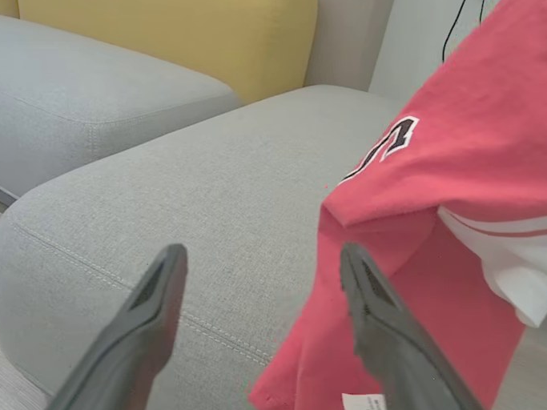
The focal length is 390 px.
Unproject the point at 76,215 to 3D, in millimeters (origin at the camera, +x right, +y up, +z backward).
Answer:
(-232, -13, -459)

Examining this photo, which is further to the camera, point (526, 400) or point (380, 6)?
point (380, 6)

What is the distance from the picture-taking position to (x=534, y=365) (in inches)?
32.93

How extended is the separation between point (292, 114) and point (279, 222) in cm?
47.2

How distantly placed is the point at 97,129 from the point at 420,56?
1.096 metres

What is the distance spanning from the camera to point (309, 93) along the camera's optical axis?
3.720 ft

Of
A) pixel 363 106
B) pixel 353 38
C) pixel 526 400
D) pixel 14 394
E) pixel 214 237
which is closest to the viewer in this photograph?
pixel 214 237

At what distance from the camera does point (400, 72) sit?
1.398 metres

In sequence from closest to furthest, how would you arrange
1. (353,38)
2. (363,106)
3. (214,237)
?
(214,237) < (363,106) < (353,38)

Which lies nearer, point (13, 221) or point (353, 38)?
point (13, 221)

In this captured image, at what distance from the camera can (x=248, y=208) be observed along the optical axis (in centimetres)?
50.3

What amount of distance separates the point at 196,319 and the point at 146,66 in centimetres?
89.2

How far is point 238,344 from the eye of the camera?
14.24 inches

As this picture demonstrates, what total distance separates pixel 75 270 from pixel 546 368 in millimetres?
953

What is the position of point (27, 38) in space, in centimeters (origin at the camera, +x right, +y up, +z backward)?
(-70.4, 47.9, -110.4)

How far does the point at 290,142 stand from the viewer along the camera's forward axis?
0.726 m

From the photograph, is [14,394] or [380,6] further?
[380,6]

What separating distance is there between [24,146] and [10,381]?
1.499ft

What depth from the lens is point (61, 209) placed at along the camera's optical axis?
469 millimetres

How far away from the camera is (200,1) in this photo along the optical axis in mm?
1138

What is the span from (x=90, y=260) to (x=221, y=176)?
21.4 cm

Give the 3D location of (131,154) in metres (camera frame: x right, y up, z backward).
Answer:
(-0.219, 0.078, -0.605)

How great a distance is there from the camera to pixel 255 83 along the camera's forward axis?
114.3cm
